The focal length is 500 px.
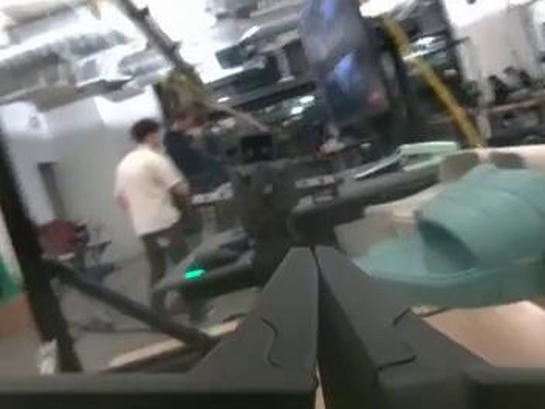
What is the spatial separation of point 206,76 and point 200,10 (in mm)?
698

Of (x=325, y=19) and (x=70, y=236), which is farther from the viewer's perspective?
(x=70, y=236)

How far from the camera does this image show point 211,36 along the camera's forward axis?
528.9cm

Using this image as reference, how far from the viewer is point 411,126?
129.4cm

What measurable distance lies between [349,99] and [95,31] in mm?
4780

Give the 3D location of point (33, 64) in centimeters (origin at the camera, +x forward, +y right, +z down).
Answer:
(520.5, -253.7, -148.8)

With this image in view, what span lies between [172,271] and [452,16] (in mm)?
5078

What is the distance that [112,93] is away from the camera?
5.423m

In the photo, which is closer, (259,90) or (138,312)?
(138,312)

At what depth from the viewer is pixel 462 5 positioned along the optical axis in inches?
206.26

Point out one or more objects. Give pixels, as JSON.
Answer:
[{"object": "person", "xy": [149, 206]}]

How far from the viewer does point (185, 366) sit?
774 millimetres

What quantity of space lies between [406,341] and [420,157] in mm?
1115

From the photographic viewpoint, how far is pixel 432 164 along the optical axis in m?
1.085

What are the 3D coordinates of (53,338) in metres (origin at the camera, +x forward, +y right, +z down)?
(0.765, -0.332, 0.202)

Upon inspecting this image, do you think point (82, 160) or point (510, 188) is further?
point (82, 160)

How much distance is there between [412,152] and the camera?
113.8 centimetres

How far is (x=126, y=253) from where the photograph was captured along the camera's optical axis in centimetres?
521.5
